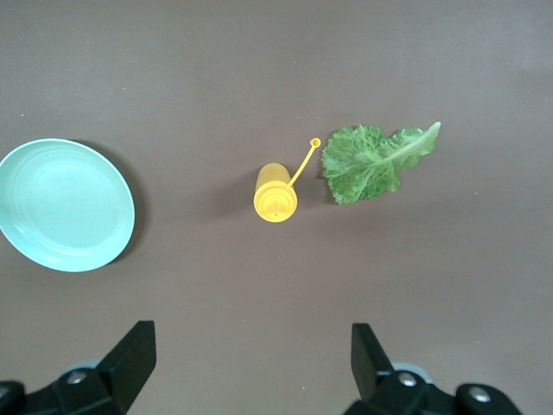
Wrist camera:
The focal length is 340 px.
### Turn the photo upside down with a half-turn. Is the lettuce then to the right or left of the yellow squeeze bottle at [275, 199]?
left

### Which side of the gripper, right or left, faces toward the lettuce in the camera image?
right

